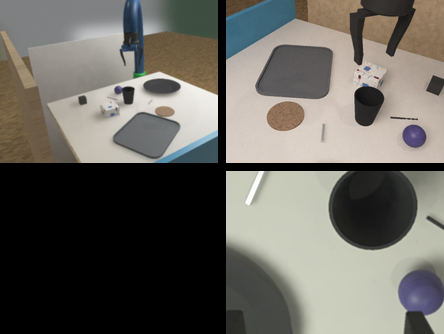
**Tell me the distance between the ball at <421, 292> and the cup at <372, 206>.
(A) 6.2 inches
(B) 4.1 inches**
B

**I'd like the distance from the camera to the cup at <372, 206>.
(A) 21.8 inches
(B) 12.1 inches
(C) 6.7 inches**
B

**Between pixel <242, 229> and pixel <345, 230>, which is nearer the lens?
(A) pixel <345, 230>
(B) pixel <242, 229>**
A

